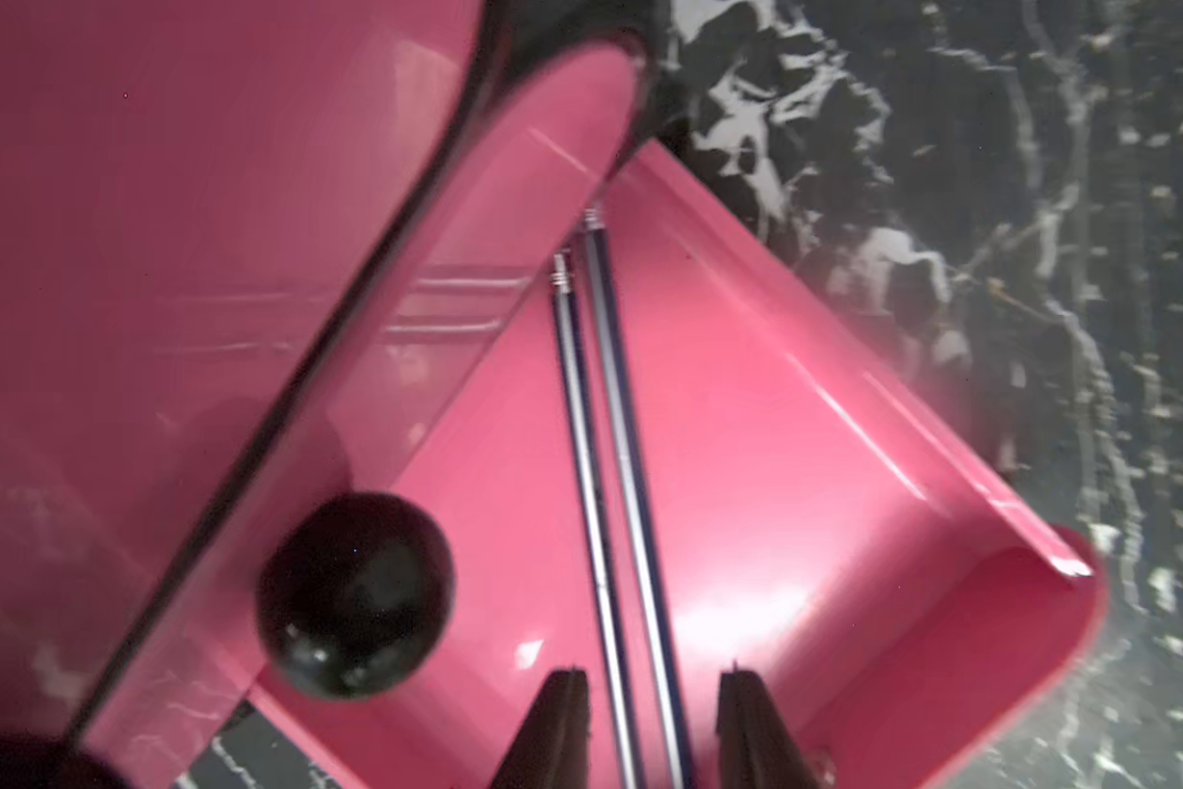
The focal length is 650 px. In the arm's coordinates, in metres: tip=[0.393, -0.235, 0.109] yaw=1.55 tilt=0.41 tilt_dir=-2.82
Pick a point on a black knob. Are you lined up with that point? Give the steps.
Black knob: at (353, 608)
Spot straight below the gripper: (706, 506)
Gap right in the image ≈ -0.047 m
Gap up in the image ≈ 0.012 m (as if seen from straight overhead; perspective puts the point's pixel below the landing spot)
Image right, in the arm's axes = (cos(yaw), sin(yaw)) = (cos(1.55), sin(1.55)) = (0.021, 1.000)
Image up, in the arm's axes = (-sin(yaw), cos(yaw)) = (-1.000, 0.021)
Move = gap right · image right + gap up · image up = -0.047 · (0.021, 1.000) + 0.012 · (-1.000, 0.021) = (-0.013, -0.047) m
Goal = tip + move = (0.393, -0.235) + (-0.013, -0.047) = (0.380, -0.282) m
Length of the move = √((-0.013)² + (-0.047)²) = 0.049 m
Lined up (within 0.02 m)? 0.049 ≥ 0.02, so no
